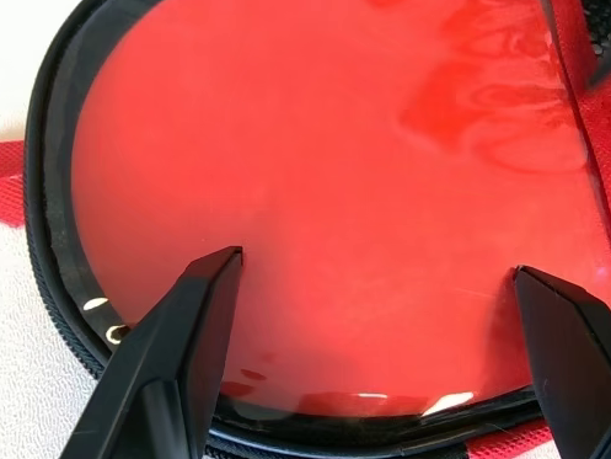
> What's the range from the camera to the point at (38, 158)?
14.5 centimeters
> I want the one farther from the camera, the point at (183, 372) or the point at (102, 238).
the point at (102, 238)
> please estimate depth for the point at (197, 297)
9.9 centimeters
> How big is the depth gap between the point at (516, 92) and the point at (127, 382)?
7.9 centimeters
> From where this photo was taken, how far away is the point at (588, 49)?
16.2 centimeters
